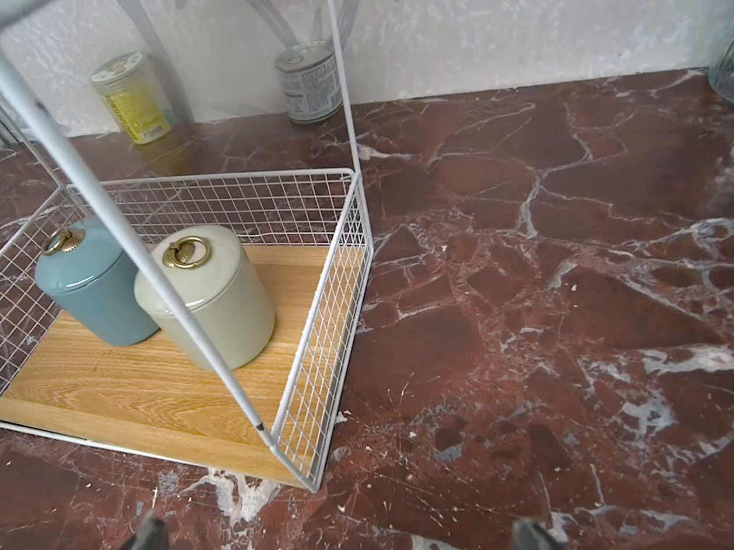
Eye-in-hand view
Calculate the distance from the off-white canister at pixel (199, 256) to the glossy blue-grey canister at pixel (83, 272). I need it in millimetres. 103 millimetres
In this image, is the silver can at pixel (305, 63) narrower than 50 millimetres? nope
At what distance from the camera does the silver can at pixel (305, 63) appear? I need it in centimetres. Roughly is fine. 46 centimetres
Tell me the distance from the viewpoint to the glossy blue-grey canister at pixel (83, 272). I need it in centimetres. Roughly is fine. 29 centimetres
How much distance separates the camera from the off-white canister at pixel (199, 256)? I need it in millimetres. 254 millimetres
